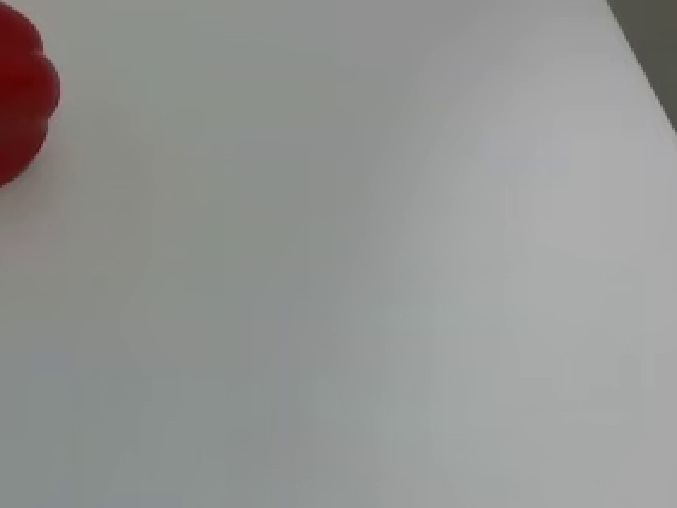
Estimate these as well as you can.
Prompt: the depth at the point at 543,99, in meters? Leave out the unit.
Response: 0.595

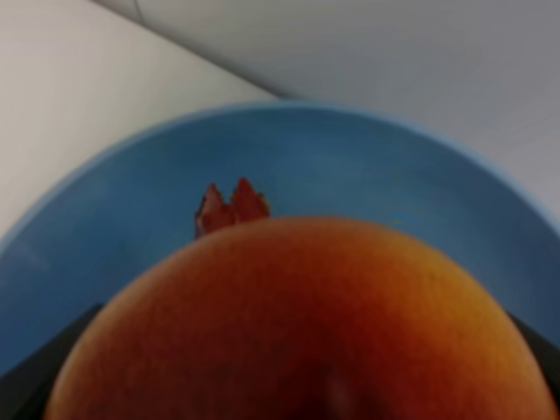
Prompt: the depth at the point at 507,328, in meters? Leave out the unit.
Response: 0.101

